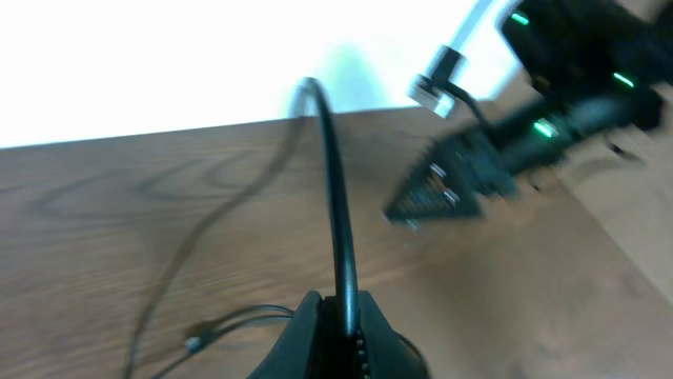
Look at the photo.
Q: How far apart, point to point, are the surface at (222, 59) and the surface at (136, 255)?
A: Somewhere around 29.0 cm.
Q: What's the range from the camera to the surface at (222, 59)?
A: That's 48.8 cm.
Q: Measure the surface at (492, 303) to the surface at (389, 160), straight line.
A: I'd say 31.5 cm.
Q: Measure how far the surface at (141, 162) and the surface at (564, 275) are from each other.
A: Straight line: 77.3 cm.
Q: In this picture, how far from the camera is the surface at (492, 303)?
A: The camera is 56.2 cm from the surface at (492, 303).
